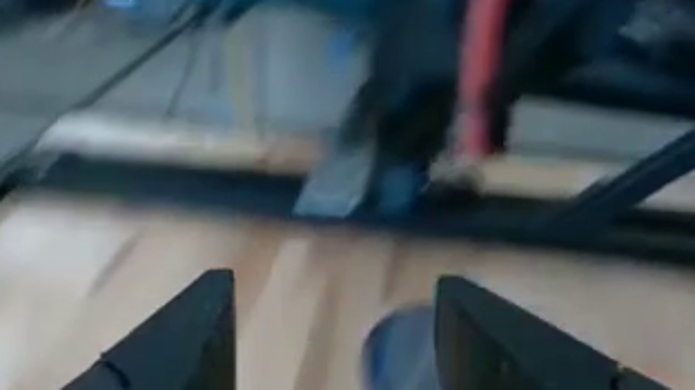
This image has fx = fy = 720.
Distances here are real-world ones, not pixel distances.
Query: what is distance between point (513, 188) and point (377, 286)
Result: Approximately 200 mm
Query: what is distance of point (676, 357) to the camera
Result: Approximately 507 mm
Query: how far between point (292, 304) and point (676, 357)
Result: Approximately 262 mm
